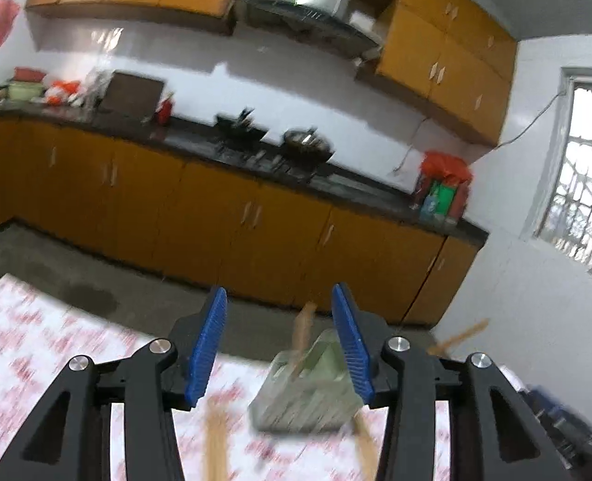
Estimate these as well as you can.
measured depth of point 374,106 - 1.82 m
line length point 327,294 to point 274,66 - 1.48 m
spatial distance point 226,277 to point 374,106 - 1.52 m
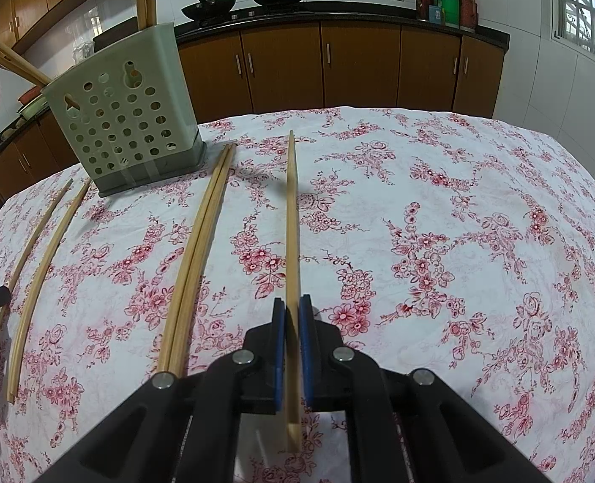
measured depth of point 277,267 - 0.15 m
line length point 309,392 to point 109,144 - 0.26 m
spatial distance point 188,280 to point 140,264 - 0.05 m
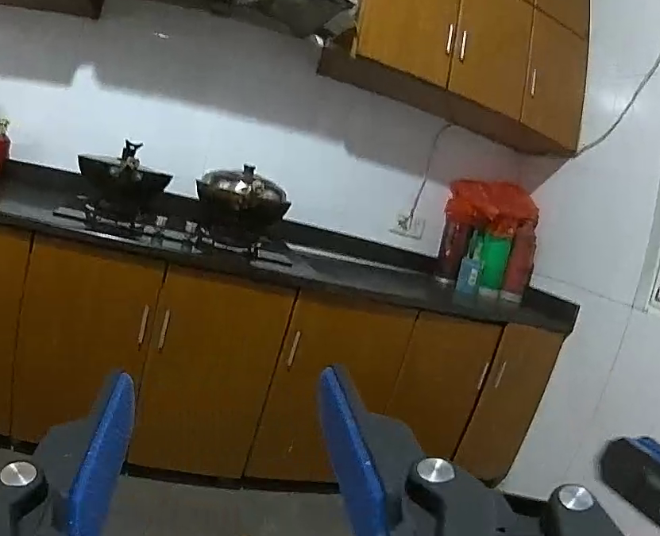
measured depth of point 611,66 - 1.77 m
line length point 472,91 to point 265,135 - 0.83 m
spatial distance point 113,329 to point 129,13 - 1.21 m
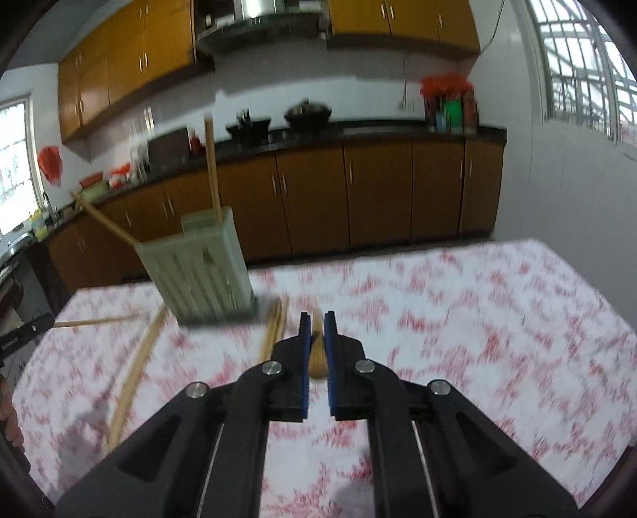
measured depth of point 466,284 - 0.34 m
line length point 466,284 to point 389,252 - 1.28 m
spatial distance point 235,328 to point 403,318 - 0.23 m
